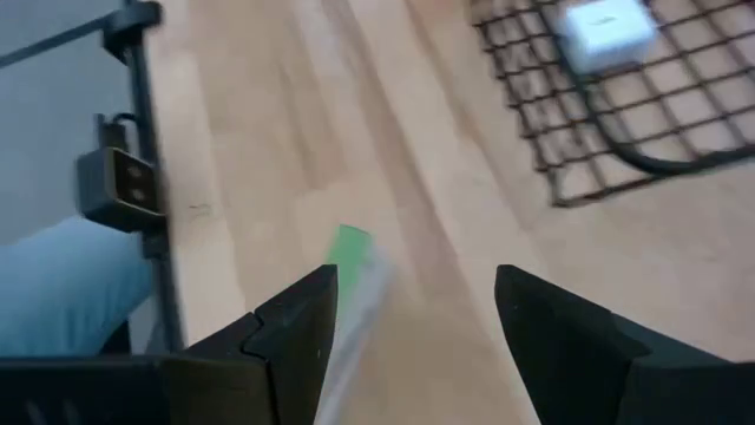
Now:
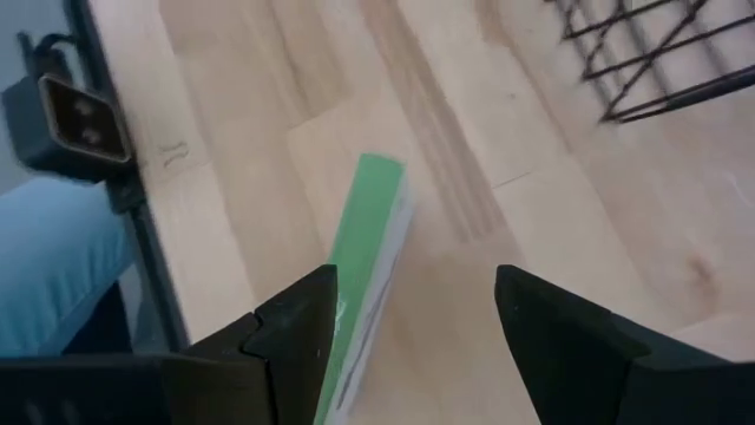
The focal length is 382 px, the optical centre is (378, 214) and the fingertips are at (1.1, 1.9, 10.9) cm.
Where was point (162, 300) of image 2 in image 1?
[169, 324]
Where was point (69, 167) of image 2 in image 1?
[116, 218]
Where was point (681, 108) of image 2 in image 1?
[614, 194]
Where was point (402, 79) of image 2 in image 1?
[390, 164]
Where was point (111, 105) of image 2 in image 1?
[154, 169]
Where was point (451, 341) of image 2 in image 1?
[420, 381]
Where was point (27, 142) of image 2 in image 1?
[90, 197]
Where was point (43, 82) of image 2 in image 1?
[109, 151]
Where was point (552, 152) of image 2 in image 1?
[509, 229]
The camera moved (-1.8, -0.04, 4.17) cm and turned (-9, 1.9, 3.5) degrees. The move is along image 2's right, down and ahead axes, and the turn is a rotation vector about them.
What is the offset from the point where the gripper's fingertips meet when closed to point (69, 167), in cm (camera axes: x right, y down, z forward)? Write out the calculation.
In image 1: (116, 218)
Lens distortion: small
Corrected for the turn = (116, 218) rotated by (9, -1.9, -3.5) degrees = (94, 174)
Disparity in x = 94 - 69 = 25 px
Pixels from centre = 94 - 378 = -284 px
Depth = (focal length * move right - pixels from centre * move ahead) / disparity = (382 * (-1.8) - (-284) * 4.17) / 25 = (-687.6 - (-1184.28)) / 25 = 496.68 / 25 = 19.9 cm
Right of the camera ~ -16.4 cm
Down from the camera ~ -2.5 cm
From the fingertips = (right, down, depth) - fingertips = (-16.4, -2.5, 19.9) - (1.1, 1.9, 10.9) = (-17.5, -4.4, 9.0) cm
If I closed now, would that point be between the fingertips? no
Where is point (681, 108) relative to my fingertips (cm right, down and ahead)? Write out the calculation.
In image 1: (614, 194)
Lens distortion: small
Corrected for the turn = (614, 194) rotated by (9, -1.9, -3.5) degrees = (599, 120)
Disparity in x = 599 - 681 = -82 px
Pixels from centre = 599 - 378 = 221 px
Depth = (focal length * move right - pixels from centre * move ahead) / disparity = (382 * (-1.8) - 221 * 4.17) / (-82) = (-687.6 - 921.57) / (-82) = -1609.17 / (-82) = 19.6 cm
Right of the camera ~ 15.8 cm
Down from the camera ~ -5.5 cm
From the fingertips = (right, down, depth) - fingertips = (15.8, -5.5, 19.6) - (1.1, 1.9, 10.9) = (14.7, -7.4, 8.7) cm
If I closed now, would that point be between the fingertips? no
